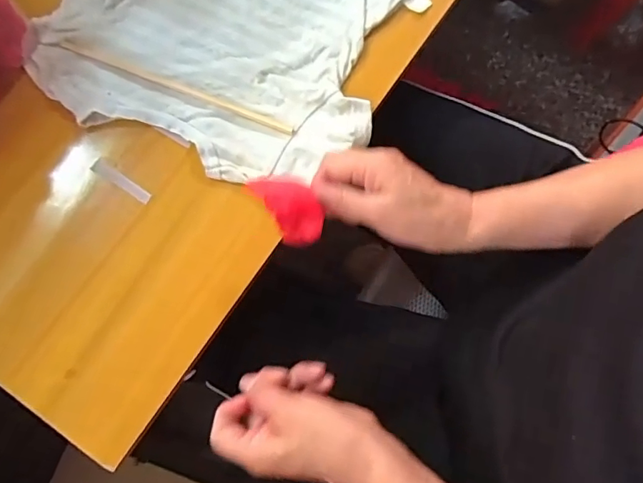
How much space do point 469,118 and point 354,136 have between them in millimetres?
168

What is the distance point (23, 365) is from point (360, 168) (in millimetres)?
304

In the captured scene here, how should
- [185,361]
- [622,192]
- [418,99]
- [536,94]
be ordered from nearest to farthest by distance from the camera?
[622,192], [185,361], [418,99], [536,94]

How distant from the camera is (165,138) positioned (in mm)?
451

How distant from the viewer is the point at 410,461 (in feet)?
1.19

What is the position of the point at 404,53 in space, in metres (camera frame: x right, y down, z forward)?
(0.076, -0.172, 0.460)

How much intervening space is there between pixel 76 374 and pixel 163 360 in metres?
0.07

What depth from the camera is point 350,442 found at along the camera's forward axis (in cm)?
34.9

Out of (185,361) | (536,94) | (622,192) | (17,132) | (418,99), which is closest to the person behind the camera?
(622,192)

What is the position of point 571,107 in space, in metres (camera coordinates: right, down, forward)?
(0.486, -0.260, 0.970)

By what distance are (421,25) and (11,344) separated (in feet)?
1.47

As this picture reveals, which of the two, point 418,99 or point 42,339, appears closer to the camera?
point 42,339

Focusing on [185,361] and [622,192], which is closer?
[622,192]

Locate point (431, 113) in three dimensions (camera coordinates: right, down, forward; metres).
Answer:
(0.118, -0.137, 0.543)

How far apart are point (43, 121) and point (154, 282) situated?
0.622ft

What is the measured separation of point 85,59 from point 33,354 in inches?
10.20

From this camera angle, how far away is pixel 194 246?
1.401ft

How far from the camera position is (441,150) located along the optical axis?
21.68 inches

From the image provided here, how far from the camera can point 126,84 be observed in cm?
46.2

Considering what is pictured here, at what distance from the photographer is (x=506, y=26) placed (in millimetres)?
1008

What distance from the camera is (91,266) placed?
432 mm

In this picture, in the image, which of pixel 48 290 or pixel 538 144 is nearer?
pixel 48 290

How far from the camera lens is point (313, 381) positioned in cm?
38.9
